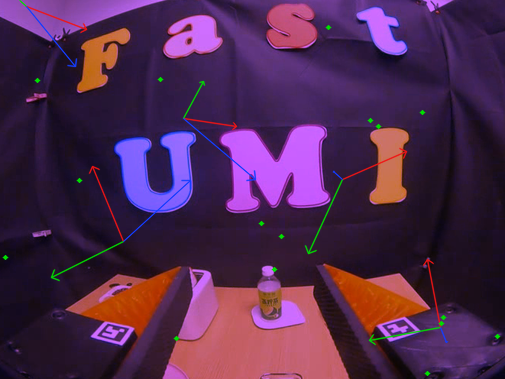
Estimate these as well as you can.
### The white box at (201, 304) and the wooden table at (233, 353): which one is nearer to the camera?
wooden table

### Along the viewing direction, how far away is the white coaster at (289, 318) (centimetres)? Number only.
63.0

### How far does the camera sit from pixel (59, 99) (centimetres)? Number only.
89.5

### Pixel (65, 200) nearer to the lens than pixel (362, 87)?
No.

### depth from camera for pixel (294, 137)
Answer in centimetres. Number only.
83.0

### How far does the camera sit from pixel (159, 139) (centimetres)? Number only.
87.8

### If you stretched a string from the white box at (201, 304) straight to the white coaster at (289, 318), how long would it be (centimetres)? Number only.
25.3

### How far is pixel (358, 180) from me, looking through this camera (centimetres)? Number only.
83.5

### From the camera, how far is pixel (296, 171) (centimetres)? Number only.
84.9

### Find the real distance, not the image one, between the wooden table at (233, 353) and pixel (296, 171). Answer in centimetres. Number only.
68.0

